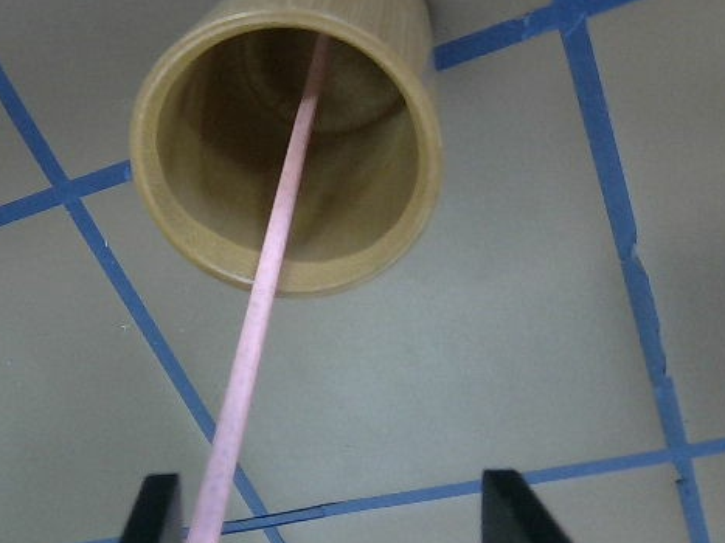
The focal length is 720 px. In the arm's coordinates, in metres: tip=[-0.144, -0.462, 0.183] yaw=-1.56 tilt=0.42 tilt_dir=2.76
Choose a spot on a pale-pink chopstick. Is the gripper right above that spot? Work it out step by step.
Pale-pink chopstick: pixel (216, 486)
Spot straight below the gripper: (372, 189)
Error right in the picture ≈ -0.027 m
Error up in the picture ≈ -0.001 m
Picture right, in the arm's axes = (cos(yaw), sin(yaw)) = (cos(-1.56), sin(-1.56)) = (0.011, -1.000)
Picture up, in the arm's axes = (-sin(yaw), cos(yaw)) = (1.000, 0.011)
Move = error right × picture right + error up × picture up = -0.027 × (0.011, -1.000) + (-0.001) × (1.000, 0.011) = (-0.001, 0.027) m
Goal = tip + move = (-0.144, -0.462) + (-0.001, 0.027) = (-0.145, -0.435) m
Length of the move = √((-0.001)² + 0.027²) = 0.027 m
Lined up (within 0.02 m)? 0.027 ≥ 0.02, so no
